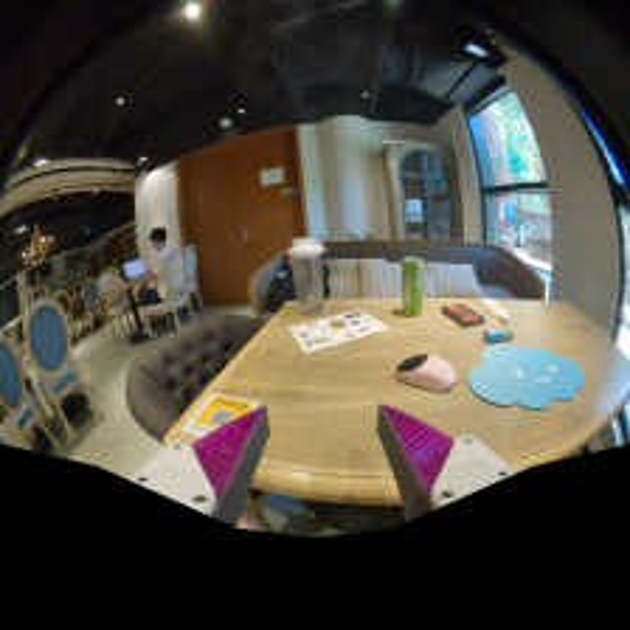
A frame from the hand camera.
(1) which is deeper the wooden table located at (324,395) or pixel (181,400)
Solution: Pixel (181,400) is more distant.
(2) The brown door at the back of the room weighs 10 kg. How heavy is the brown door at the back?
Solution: The brown door weighs 10 kg.
(3) distance from camera to pixel (305,198)?
Solution: It's 2.8 m away.
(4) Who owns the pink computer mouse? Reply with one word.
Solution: Unknown
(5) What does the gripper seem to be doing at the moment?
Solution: It is held open over the table, perhaps about to pick up or move one of the items, though which one isn't clear.
(6) depth of pixel (243,234)
Solution: Approximately 3.2 m.
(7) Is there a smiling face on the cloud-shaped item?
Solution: Yes, there is.
